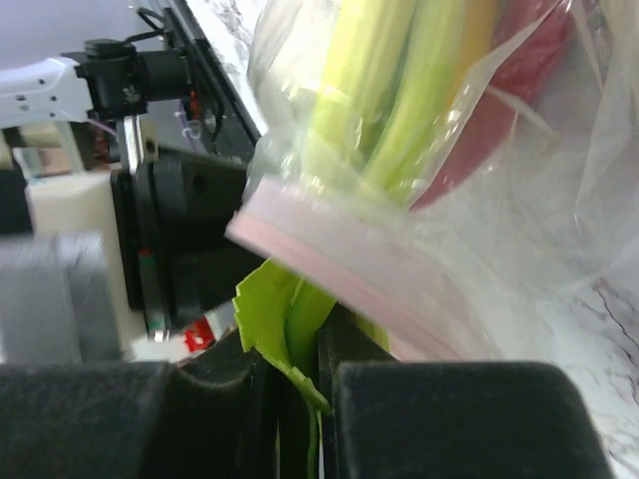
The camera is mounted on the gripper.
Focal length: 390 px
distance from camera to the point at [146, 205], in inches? 5.2 inches
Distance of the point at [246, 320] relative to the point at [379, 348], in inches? 1.2 inches
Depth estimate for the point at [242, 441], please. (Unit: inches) 2.4 inches
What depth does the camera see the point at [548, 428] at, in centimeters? 3.0 centimeters
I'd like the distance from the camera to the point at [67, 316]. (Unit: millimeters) 81 millimeters
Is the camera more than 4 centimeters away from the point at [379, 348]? Yes
